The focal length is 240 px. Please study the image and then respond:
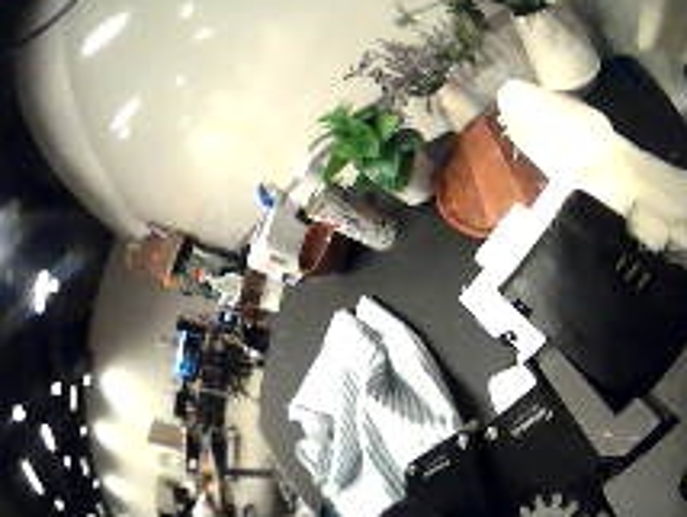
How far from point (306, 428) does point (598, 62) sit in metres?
0.869

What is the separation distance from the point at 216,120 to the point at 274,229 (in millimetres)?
436

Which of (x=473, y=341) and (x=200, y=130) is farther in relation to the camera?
(x=200, y=130)

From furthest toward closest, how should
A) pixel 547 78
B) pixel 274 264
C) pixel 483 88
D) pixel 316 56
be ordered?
pixel 274 264 > pixel 316 56 > pixel 483 88 > pixel 547 78

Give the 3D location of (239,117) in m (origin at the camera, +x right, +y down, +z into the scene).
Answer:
(-0.356, -0.437, 0.698)

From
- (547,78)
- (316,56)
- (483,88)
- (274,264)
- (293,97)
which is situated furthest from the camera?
(274,264)

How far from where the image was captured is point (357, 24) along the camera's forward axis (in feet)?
1.159

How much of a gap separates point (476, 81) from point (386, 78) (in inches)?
7.55

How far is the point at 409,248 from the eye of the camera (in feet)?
1.442

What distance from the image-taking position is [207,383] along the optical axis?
15.507 feet

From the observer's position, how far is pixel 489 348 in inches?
9.75

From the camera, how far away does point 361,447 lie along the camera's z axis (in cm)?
34.4

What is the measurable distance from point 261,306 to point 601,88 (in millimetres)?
1739

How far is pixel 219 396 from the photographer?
5.348m

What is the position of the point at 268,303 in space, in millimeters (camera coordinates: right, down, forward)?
(-458, 269, 1474)

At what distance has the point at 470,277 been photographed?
1.003 ft

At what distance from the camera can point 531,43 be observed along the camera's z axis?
0.573 ft

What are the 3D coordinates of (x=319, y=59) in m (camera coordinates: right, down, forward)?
(-0.080, -0.446, 0.457)

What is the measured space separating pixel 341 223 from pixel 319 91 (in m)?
0.377

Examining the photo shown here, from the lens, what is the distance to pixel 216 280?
1524 mm

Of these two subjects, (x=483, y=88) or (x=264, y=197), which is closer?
(x=483, y=88)

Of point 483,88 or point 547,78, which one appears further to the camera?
point 483,88

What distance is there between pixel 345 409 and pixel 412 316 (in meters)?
0.185
